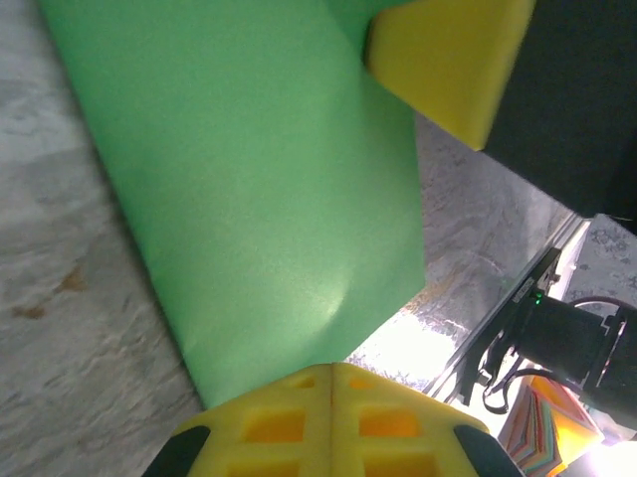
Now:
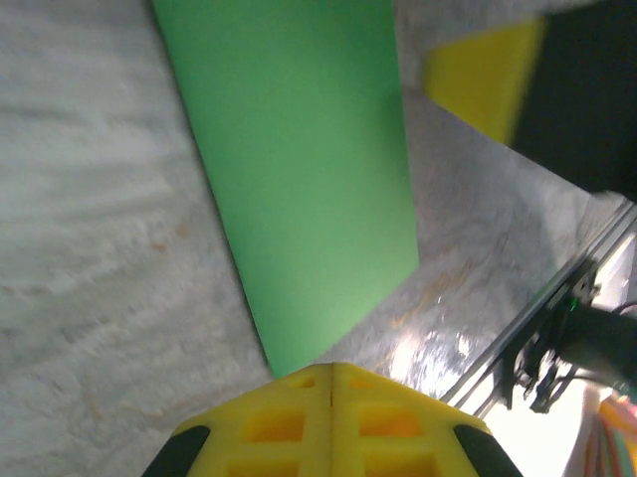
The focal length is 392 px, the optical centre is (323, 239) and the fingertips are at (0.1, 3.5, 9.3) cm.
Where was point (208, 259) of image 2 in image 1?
[126, 320]
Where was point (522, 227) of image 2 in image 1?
[507, 223]
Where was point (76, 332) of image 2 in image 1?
out of view
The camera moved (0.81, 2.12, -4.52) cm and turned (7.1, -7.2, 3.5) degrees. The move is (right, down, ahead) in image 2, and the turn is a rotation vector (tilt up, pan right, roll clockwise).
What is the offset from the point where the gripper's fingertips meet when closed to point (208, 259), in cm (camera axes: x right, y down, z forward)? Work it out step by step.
In image 1: (126, 320)
Lens distortion: small
With the camera's turn undone = (126, 320) rotated by (-7.1, 7.2, -3.5) degrees = (185, 377)
Shift in y = 377 - 259 = 118 px
Pixels from centre = 377 - 239 = 138 px
Depth = (focal length · move down - pixels from centre · move ahead) / shift = (392 · 2.12 - 138 · (-4.52)) / 118 = (831.04 - (-623.76)) / 118 = 1454.8 / 118 = 12.3 cm
Right of the camera = (x - centre x) · depth / focal length = (208 - 323) · 12.3 / 392 = -3.6 cm
Down from the camera = (y - centre y) · depth / focal length = (259 - 239) · 12.3 / 392 = 0.6 cm
Offset = (right, down, depth) - fingertips = (-3.6, 0.6, 12.3) - (0.1, 3.5, 9.3) = (-3.7, -2.9, 3.0) cm
If I closed now, would that point be between the fingertips? no
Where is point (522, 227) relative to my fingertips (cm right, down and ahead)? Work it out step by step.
In image 1: (507, 223)
Lens distortion: small
With the camera's turn undone = (507, 223) rotated by (-7.1, 7.2, -3.5) degrees = (572, 259)
Shift in x = 572 - 522 = 50 px
Pixels from centre = 572 - 323 = 249 px
Depth = (focal length · move right - pixels from centre · move ahead) / shift = (392 · 0.81 - 249 · (-4.52)) / 50 = (317.52 - (-1125.48)) / 50 = 1443 / 50 = 28.9 cm
Right of the camera = (x - centre x) · depth / focal length = (522 - 323) · 28.9 / 392 = 14.7 cm
Down from the camera = (y - centre y) · depth / focal length = (227 - 239) · 28.9 / 392 = -0.9 cm
Offset = (right, down, depth) - fingertips = (14.7, -0.9, 28.9) - (0.1, 3.5, 9.3) = (14.6, -4.4, 19.6) cm
If I closed now, would that point be between the fingertips? no
